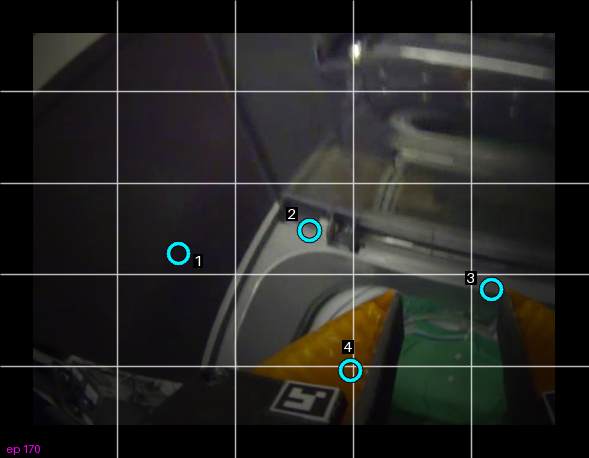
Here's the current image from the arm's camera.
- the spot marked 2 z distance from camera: 33 centimeters.
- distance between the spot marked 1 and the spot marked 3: 28 centimeters.
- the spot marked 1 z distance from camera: 35 centimeters.
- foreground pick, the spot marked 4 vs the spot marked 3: The spot marked 4.
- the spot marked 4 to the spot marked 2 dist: 23 centimeters.
